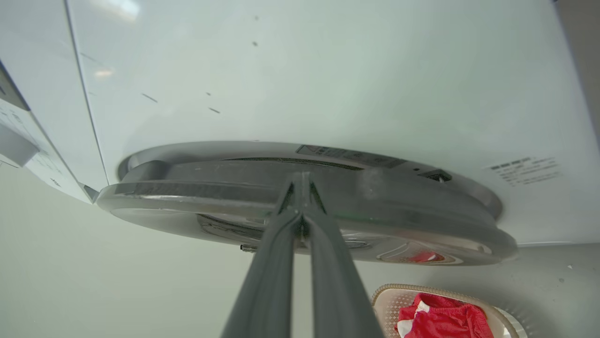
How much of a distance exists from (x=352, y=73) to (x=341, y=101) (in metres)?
0.017

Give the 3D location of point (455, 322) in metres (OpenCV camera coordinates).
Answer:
(0.340, 0.336, 0.481)

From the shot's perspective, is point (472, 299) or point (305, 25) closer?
point (305, 25)

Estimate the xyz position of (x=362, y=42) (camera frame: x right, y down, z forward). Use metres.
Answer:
(0.025, -0.047, 0.087)

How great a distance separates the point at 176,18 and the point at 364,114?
3.65 inches

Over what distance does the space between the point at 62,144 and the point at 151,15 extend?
19.0cm

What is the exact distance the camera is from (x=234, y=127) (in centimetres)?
14.4

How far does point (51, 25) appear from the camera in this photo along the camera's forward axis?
9.2 centimetres

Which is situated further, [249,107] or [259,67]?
[249,107]

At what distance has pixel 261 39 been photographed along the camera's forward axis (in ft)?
0.295

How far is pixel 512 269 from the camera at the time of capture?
19.13 inches

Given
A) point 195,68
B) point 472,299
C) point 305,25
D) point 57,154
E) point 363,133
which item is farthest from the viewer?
point 472,299

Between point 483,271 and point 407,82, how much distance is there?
25.28 inches

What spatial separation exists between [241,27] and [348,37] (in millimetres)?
40

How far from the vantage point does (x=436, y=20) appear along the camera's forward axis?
0.255ft

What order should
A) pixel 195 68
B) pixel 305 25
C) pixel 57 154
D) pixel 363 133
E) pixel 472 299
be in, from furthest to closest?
pixel 472 299 → pixel 57 154 → pixel 363 133 → pixel 195 68 → pixel 305 25

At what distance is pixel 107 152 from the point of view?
0.197 meters

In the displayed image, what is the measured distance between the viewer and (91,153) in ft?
0.667

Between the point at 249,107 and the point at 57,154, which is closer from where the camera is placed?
the point at 249,107

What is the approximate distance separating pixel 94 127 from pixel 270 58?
0.489 feet

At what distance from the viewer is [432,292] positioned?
478 mm

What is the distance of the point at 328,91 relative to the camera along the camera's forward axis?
111 mm

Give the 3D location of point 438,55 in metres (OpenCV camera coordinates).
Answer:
(0.055, -0.043, 0.089)
